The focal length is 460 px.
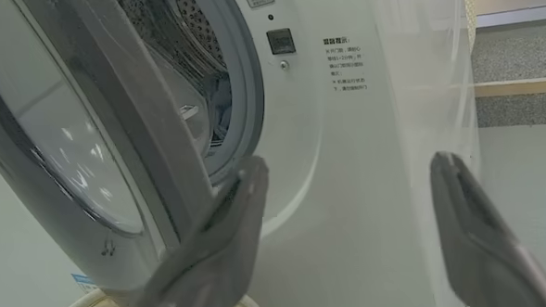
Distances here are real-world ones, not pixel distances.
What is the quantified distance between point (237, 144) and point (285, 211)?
0.294 feet

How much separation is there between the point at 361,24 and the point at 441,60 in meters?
0.22

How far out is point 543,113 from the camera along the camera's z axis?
0.99 metres

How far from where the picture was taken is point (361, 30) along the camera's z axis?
0.35 m

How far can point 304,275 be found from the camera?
1.828ft

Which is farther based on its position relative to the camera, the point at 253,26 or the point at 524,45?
the point at 524,45

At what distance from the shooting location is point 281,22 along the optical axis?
0.40 metres

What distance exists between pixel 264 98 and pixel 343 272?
0.714ft

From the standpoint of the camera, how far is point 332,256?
51.7 centimetres

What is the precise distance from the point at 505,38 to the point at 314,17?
1031 mm

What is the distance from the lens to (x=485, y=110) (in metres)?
1.04

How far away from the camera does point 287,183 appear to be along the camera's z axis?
19.77 inches

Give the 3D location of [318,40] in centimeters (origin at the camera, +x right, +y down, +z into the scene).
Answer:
(3.7, -9.4, 37.4)

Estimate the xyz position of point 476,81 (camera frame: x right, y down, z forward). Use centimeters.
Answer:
(48.4, -17.0, 102.7)

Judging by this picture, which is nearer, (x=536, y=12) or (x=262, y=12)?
(x=262, y=12)

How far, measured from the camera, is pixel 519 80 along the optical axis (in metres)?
0.98

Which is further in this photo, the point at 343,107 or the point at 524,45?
the point at 524,45
